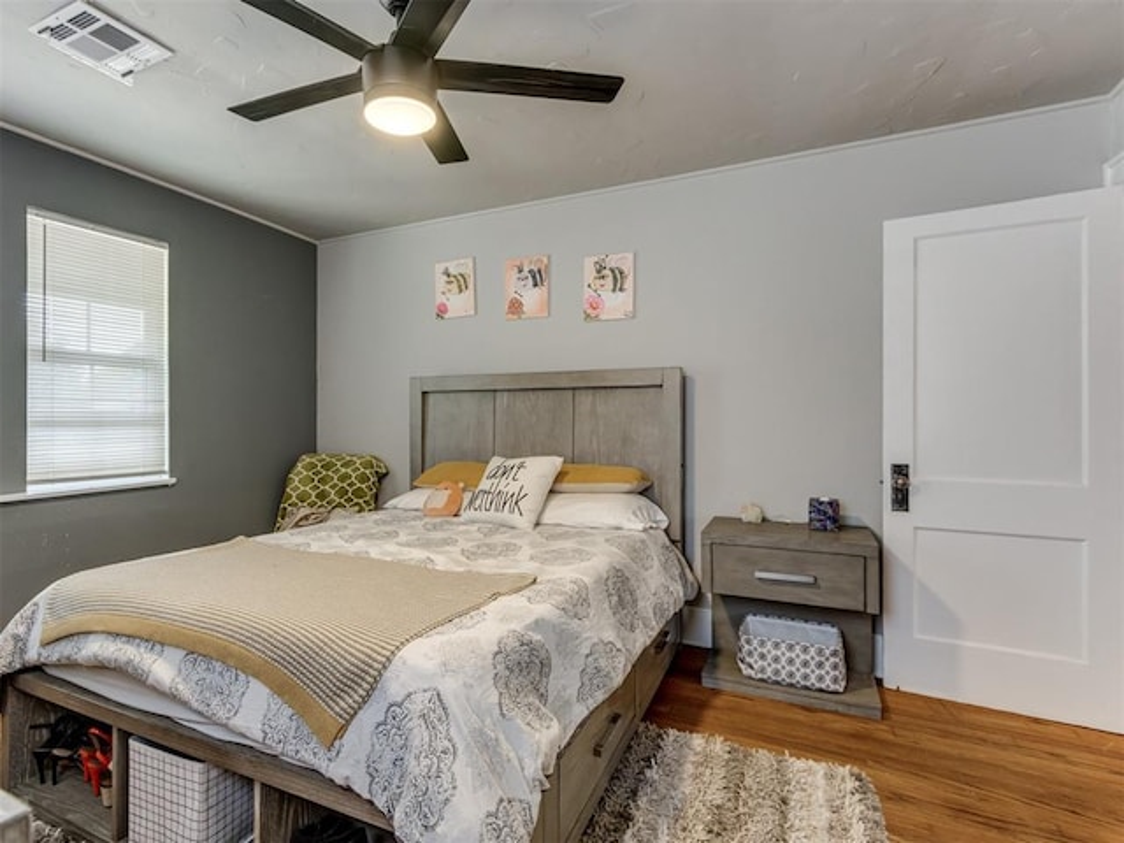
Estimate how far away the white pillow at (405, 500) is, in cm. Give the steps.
Edges: (382, 506), (434, 488)
Actual size ~ 29.9 cm
Size in pixels = sqrt((434 - 382)**2 + (506 - 488)**2) = 55 px
Focal length ~ 540 px
Distance = focal length * actual size / size in pixels = 540 * 29.9 / 55 = 293.6 cm
